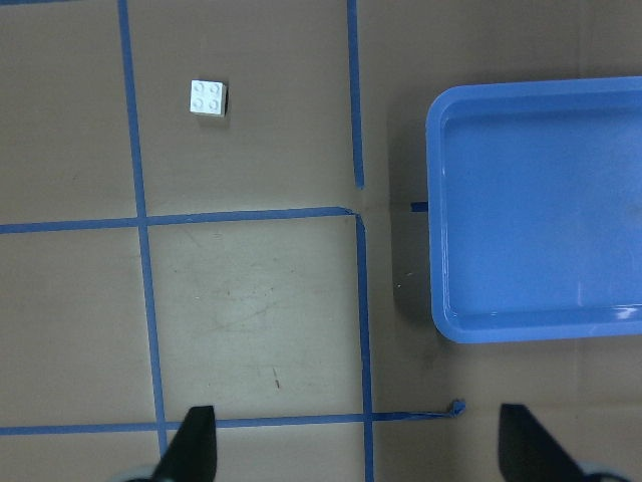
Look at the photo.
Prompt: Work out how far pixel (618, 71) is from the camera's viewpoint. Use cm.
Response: 49.0 centimetres

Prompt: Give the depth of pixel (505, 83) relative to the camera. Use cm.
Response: 46.3 centimetres

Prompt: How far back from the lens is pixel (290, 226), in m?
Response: 0.514 metres

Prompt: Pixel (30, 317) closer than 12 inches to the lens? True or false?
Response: false

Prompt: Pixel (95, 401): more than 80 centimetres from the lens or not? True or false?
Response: false

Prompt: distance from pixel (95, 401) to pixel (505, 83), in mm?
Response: 567 millimetres

